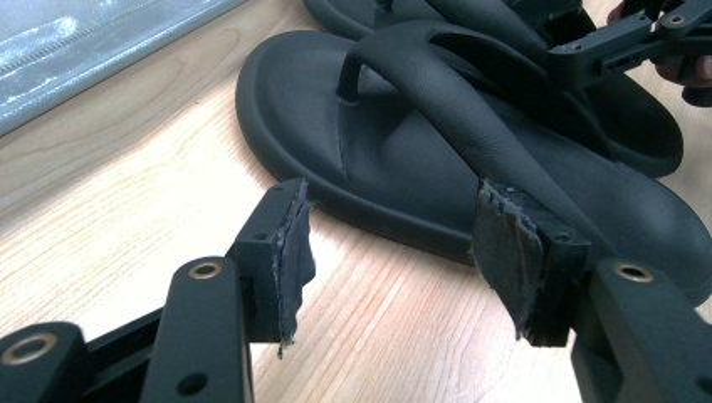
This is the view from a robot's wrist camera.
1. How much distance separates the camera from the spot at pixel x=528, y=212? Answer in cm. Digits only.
8.4
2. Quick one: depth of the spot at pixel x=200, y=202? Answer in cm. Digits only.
17.2
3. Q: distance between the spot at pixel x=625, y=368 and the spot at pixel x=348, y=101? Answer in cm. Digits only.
16.9
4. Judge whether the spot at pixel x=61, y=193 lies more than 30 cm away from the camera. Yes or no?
no
